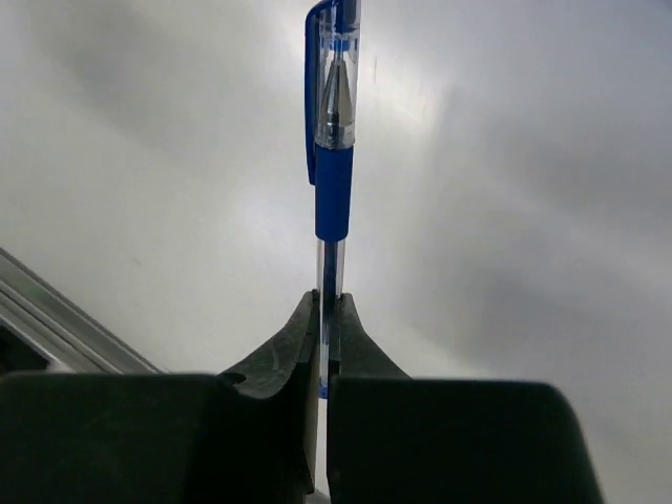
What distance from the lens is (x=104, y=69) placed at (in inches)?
11.88

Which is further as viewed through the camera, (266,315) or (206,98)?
(266,315)

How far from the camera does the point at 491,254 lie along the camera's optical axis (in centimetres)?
25.1

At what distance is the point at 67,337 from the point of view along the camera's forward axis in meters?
0.392

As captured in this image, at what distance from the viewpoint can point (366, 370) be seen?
0.263 feet

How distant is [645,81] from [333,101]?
19.3cm

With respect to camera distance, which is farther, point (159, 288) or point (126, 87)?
point (159, 288)

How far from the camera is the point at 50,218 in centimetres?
35.8

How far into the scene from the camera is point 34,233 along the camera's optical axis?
1.212 ft

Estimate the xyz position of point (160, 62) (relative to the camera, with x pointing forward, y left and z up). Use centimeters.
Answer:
(28.6, 13.0, 13.1)

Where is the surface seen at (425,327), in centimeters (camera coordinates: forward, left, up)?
(27.6, -5.4, -5.2)

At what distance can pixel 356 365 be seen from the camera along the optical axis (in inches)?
3.26

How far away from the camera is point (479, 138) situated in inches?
9.31

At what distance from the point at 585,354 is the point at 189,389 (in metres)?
0.273

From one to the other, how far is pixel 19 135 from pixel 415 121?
1.092 ft

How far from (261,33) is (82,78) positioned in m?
0.156

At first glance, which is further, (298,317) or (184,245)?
(184,245)
